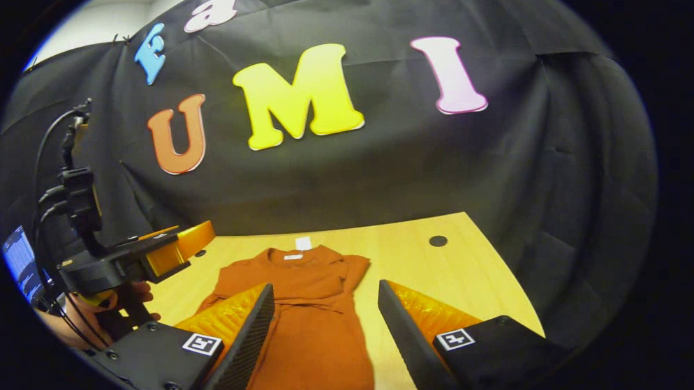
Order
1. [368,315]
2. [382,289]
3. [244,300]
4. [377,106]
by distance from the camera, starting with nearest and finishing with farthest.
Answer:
[244,300], [382,289], [368,315], [377,106]

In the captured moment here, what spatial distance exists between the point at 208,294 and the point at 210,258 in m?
0.238

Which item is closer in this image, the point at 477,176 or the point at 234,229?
the point at 477,176

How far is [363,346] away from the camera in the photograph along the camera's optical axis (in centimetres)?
31.4

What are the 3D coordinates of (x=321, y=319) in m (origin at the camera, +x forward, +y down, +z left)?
(0.392, 0.288, 0.045)

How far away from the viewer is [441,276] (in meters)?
0.457

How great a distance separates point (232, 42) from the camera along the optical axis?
526 mm

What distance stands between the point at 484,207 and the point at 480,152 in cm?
22.9

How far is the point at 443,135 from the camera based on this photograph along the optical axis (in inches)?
24.20

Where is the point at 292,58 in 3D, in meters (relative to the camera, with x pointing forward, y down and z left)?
(0.555, -0.474, 0.155)

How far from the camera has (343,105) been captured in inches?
23.52

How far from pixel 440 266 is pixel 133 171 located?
3.854ft

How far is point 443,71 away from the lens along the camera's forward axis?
54.7 centimetres

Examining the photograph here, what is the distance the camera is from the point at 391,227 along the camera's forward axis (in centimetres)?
72.6

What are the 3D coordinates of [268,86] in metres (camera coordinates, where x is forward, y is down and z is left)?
(0.583, -0.380, 0.232)

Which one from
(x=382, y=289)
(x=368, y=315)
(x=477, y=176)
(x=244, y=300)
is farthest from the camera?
(x=477, y=176)

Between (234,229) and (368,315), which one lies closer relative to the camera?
(368,315)

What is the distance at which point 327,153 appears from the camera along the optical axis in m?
0.649

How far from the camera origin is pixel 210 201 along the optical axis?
0.743 meters

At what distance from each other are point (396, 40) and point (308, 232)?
803 mm

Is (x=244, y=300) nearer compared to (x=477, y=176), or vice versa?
(x=244, y=300)

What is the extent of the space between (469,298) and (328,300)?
30.2cm

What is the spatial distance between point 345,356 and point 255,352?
314 millimetres
